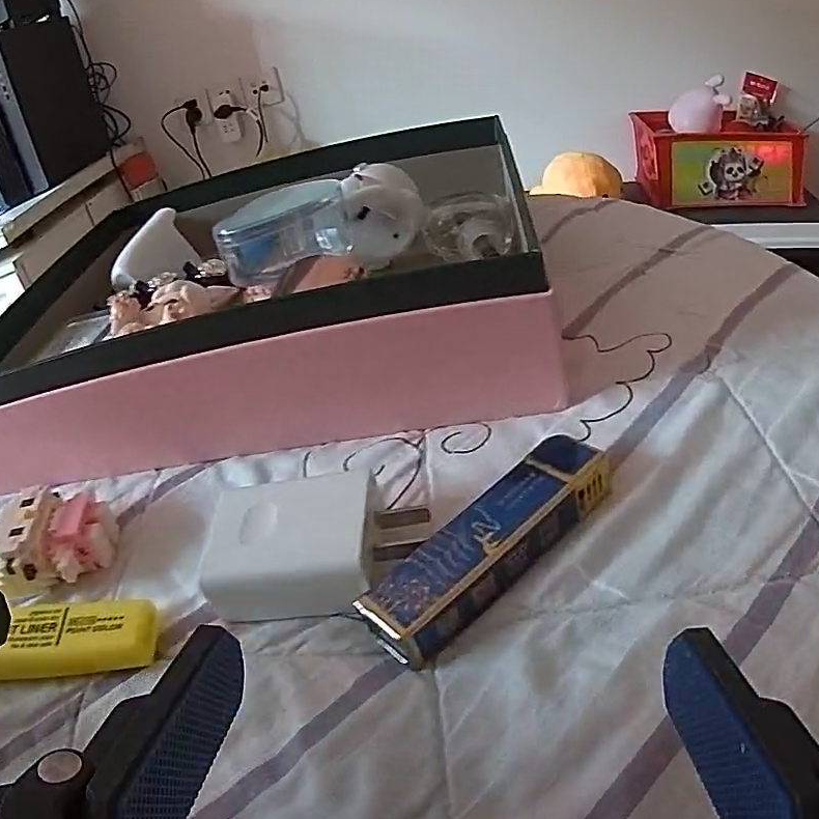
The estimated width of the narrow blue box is 2.3 cm.
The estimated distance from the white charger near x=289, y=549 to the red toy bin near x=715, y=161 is 115.8 cm.
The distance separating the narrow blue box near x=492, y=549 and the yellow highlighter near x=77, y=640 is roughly 12.3 cm.
